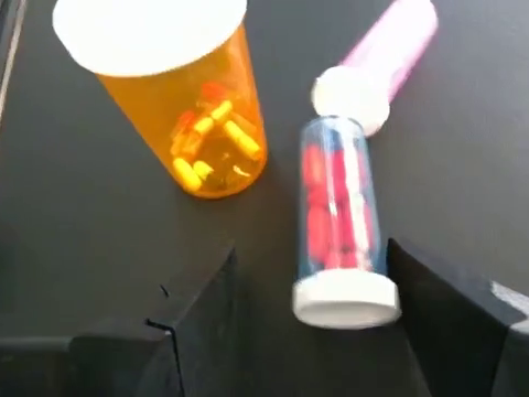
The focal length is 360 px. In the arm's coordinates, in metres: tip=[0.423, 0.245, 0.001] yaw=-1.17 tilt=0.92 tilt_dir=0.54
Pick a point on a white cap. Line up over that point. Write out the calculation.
White cap: at (346, 298)
Going straight down, the gripper lands at: (320, 257)
Offset right in the picture ≈ 0.007 m
Offset up in the picture ≈ -0.018 m
Picture right, in the arm's axes = (cos(yaw), sin(yaw)) = (cos(-1.17), sin(-1.17)) = (0.390, -0.921)
Picture up, in the arm's axes = (-sin(yaw), cos(yaw)) = (0.921, 0.390)
Move = offset right × picture right + offset up × picture up = 0.007 × (0.390, -0.921) + (-0.018) × (0.921, 0.390) = (-0.014, -0.013) m
Target = tip + move = (0.423, 0.245) + (-0.014, -0.013) = (0.409, 0.232) m
Length of the move = √((-0.014)² + (-0.013)²) = 0.019 m
Lined up before the move (within 0.02 m)? 0.019 < 0.02, so yes
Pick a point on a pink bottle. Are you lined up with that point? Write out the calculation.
Pink bottle: at (356, 87)
Going straight down, the gripper lands at: (320, 257)
Offset right in the picture ≈ 0.017 m
Offset up in the picture ≈ 0.055 m
Picture right, in the arm's axes = (cos(yaw), sin(yaw)) = (cos(-1.17), sin(-1.17)) = (0.390, -0.921)
Picture up, in the arm's axes = (-sin(yaw), cos(yaw)) = (0.921, 0.390)
Move = offset right × picture right + offset up × picture up = 0.017 × (0.390, -0.921) + 0.055 × (0.921, 0.390) = (0.057, 0.006) m
Target = tip + move = (0.423, 0.245) + (0.057, 0.006) = (0.480, 0.251) m
Length of the move = √(0.057² + 0.006²) = 0.057 m
Lined up (within 0.02 m)? 0.057 ≥ 0.02, so no
